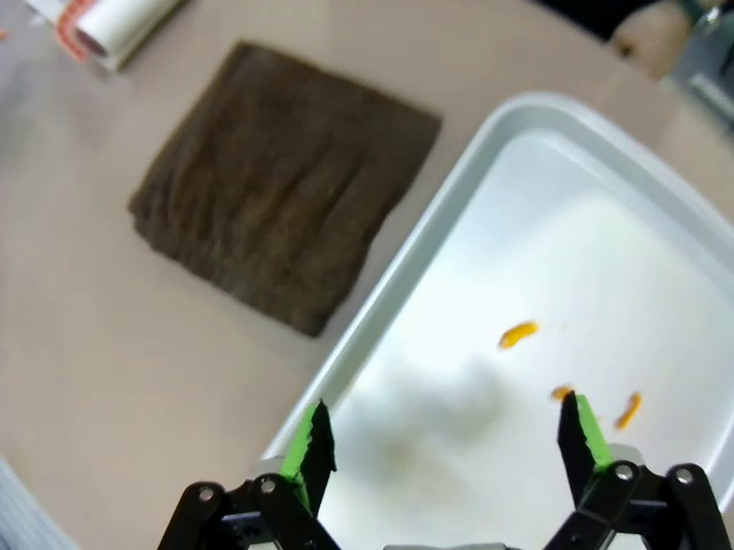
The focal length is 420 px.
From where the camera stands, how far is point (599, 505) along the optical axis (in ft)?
0.223

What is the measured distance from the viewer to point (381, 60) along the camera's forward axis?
0.865ft

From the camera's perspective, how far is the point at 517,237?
0.784 ft

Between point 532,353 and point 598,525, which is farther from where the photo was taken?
point 532,353

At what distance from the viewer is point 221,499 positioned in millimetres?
83

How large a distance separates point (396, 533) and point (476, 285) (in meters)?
0.156

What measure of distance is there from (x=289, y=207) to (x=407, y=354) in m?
0.110

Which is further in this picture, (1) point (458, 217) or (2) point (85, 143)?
(2) point (85, 143)

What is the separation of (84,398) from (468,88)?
0.347m

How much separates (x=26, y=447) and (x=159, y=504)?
0.143 m

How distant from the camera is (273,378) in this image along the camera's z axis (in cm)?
23.9

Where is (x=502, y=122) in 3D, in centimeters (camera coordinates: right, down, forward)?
(8.6, -10.0, 23.0)

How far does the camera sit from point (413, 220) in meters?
0.245

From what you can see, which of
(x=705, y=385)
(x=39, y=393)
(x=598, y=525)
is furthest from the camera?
(x=39, y=393)

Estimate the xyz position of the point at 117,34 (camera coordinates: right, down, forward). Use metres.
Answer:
(-0.190, -0.198, 0.245)

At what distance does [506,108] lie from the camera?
0.226 meters

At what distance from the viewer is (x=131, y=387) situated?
24.6cm

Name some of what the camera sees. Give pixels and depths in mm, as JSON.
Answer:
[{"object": "silver tray", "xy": [551, 229], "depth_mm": 238}]
